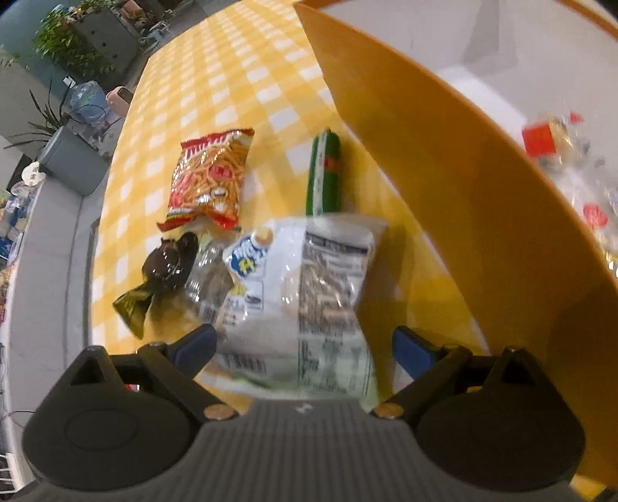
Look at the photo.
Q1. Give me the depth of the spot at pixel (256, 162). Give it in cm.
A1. It's about 25.1cm away.

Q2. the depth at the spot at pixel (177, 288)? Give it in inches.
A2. I'd estimate 7.6in.

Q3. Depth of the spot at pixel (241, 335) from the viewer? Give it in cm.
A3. Around 14.8cm.

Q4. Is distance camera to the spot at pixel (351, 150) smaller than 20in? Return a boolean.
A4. True

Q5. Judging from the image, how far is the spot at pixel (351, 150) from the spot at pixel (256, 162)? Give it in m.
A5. 0.087m or so.

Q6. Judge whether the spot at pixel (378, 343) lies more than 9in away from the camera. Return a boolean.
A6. False

